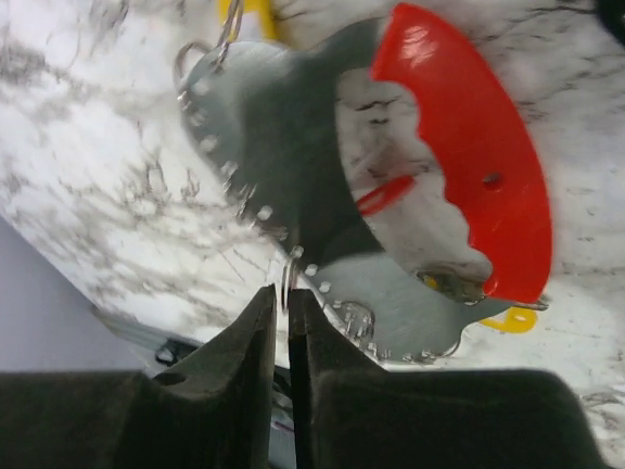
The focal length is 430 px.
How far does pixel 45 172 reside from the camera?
0.340m

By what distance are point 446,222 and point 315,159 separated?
2.59 inches

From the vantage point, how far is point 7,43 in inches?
9.18

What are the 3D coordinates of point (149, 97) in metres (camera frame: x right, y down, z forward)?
(-0.079, -0.066, 0.205)

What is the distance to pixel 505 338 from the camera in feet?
0.663

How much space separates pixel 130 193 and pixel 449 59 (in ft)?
0.778

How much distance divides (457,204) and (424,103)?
3.9 cm

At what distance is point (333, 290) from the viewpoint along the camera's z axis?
15.5 cm

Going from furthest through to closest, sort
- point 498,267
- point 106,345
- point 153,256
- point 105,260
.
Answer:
point 106,345 > point 105,260 > point 153,256 > point 498,267

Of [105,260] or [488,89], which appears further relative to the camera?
[105,260]

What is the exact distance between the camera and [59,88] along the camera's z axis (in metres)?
0.240

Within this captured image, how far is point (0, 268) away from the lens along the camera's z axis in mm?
547

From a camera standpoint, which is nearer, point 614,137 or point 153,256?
point 614,137

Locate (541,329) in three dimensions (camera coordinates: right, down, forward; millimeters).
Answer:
(99, 41, 185)

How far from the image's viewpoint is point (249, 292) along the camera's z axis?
30.8 centimetres

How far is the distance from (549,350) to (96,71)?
25.4 cm

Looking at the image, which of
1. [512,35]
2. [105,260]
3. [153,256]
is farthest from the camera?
[105,260]

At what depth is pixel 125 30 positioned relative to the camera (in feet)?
0.593

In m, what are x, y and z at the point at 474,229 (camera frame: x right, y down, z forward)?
(0.057, -0.002, 0.150)

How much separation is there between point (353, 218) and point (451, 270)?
6.8 cm

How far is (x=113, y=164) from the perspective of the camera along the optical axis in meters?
0.272

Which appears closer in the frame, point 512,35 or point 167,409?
point 167,409

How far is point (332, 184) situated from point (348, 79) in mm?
37
